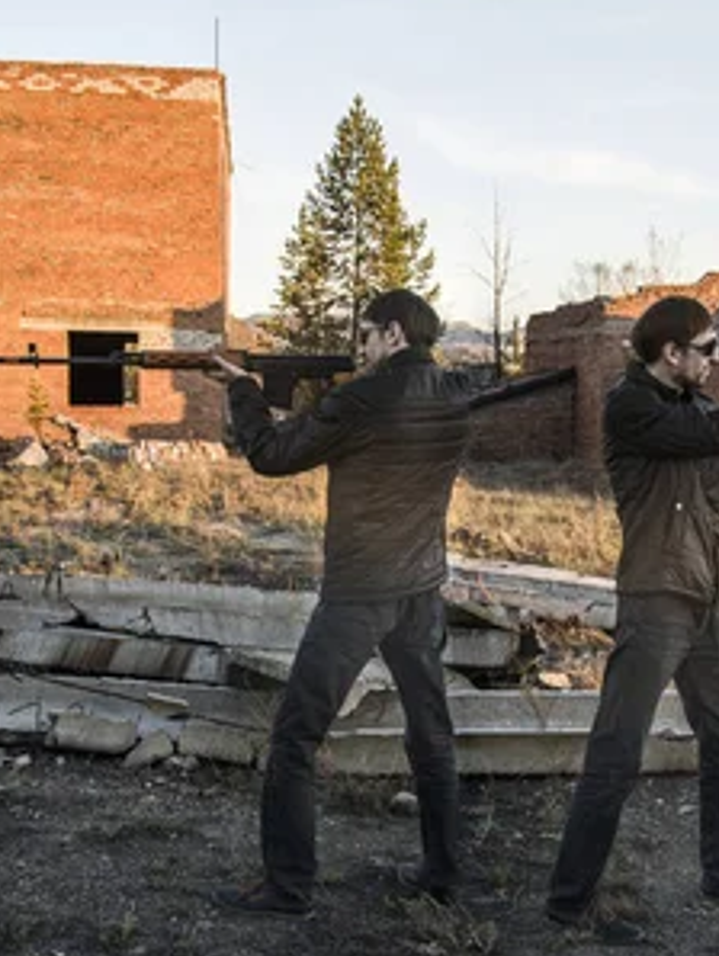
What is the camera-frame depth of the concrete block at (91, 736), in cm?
555.5
